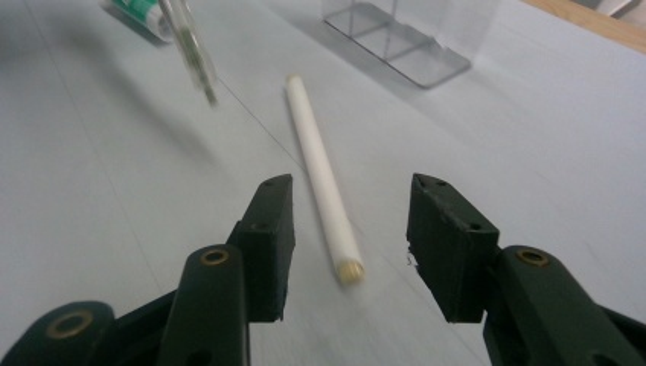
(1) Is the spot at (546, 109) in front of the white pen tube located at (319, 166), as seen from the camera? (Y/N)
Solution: N.
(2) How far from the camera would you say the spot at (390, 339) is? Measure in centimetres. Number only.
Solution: 13.8
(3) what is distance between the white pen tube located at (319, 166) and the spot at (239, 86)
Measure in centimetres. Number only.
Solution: 10.0
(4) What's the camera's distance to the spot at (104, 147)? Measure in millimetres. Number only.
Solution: 199
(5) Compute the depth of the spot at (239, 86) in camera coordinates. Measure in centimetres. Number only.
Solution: 23.7
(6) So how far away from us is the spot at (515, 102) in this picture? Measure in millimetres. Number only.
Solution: 233
